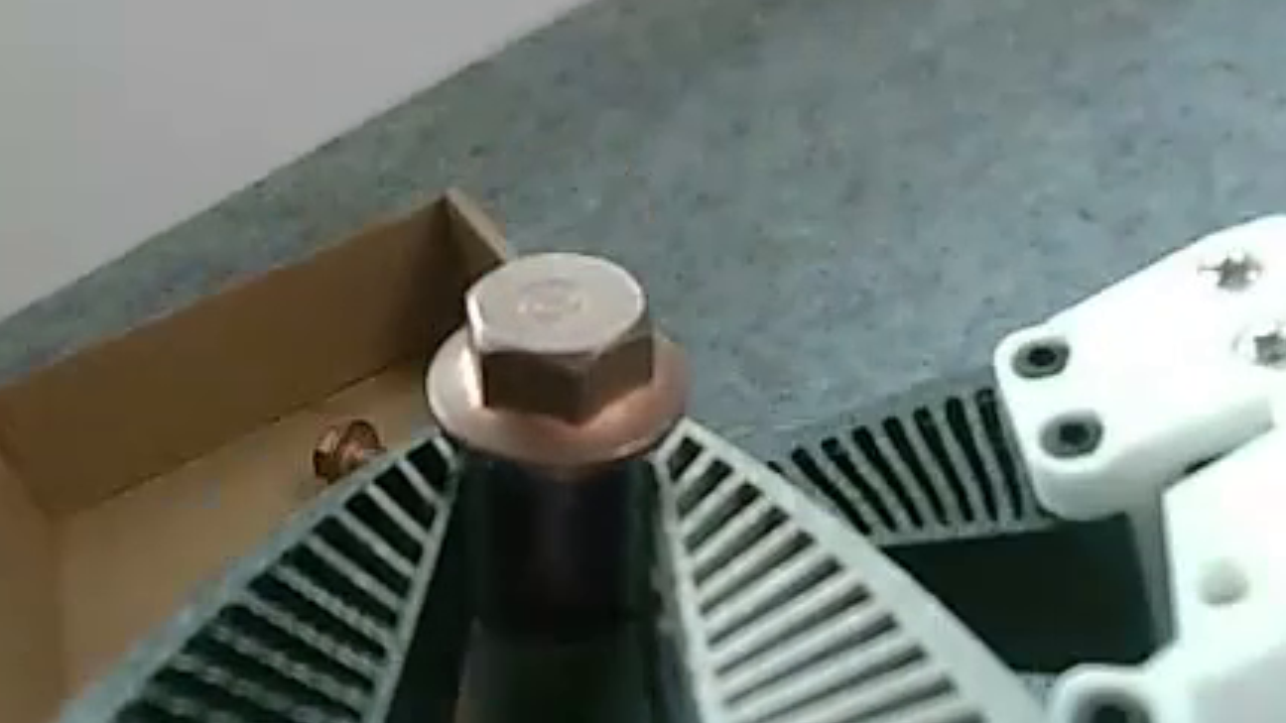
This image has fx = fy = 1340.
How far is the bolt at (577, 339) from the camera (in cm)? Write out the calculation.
Real span ≈ 1.5 cm
Endpoints: (468, 339), (653, 339)
Apparent span = 653 − 468 = 185 px
Distance from the camera = focal length × real span / apparent span = 1340 × 1.5 / 185 = 10.9 cm
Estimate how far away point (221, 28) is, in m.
0.50
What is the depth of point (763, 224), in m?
0.43
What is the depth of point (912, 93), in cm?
48.1
